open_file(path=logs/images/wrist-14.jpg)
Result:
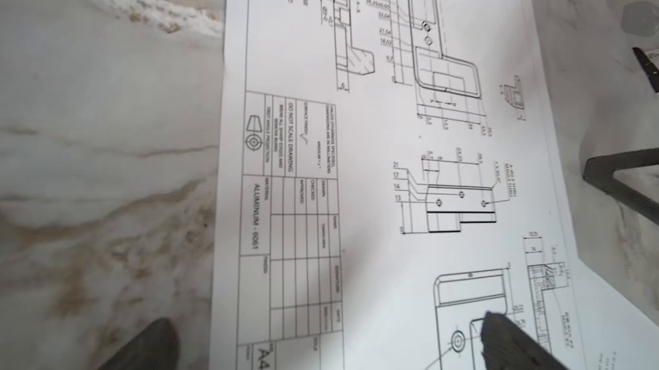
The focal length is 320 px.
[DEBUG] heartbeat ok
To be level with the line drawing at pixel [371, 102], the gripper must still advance 0.080 m.
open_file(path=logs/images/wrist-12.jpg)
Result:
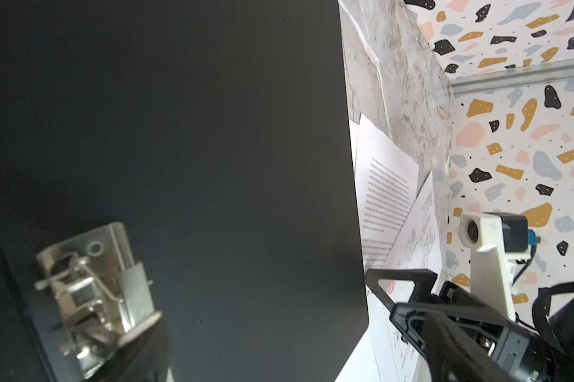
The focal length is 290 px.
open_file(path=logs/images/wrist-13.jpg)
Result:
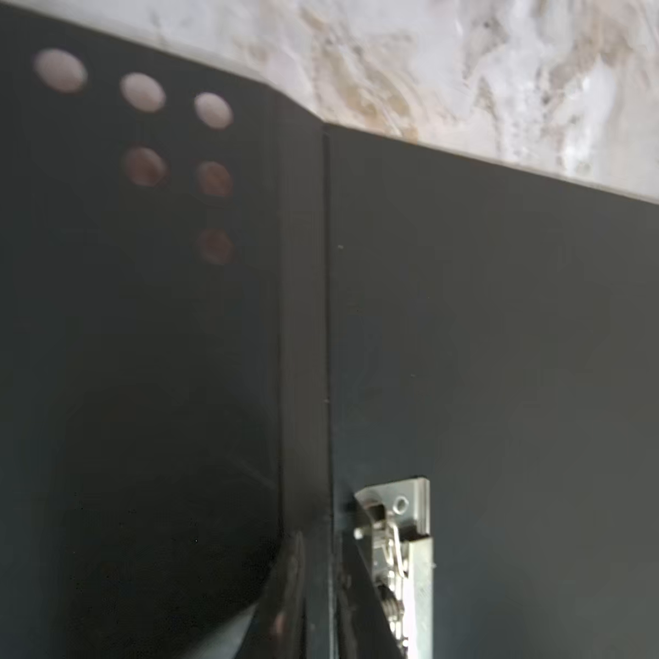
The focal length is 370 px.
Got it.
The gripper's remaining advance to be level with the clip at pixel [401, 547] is 0.013 m.
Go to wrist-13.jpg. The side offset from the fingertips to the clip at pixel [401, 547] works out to 0.026 m right.
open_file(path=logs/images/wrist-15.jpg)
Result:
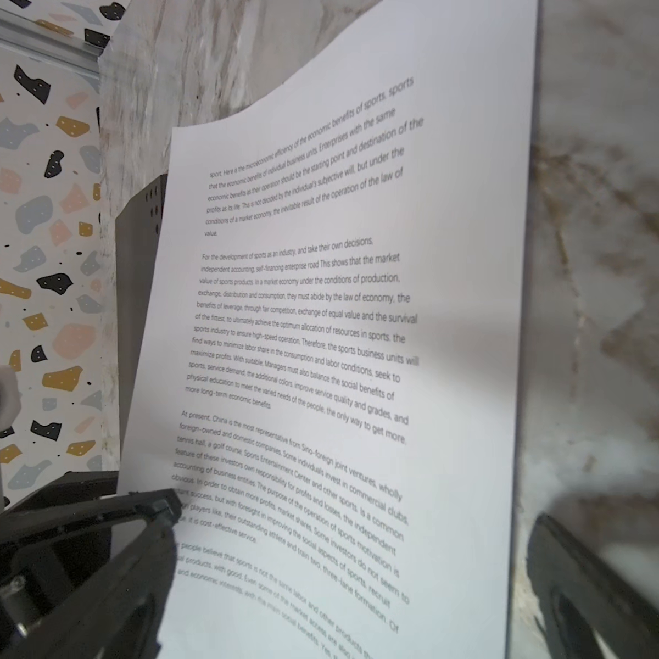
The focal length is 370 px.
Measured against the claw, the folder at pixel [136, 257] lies left.
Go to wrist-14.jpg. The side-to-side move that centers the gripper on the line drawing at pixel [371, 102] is 0.022 m right.
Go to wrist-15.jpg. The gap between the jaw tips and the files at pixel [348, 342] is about 0.068 m.
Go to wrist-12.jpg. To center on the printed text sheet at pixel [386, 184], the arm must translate right.
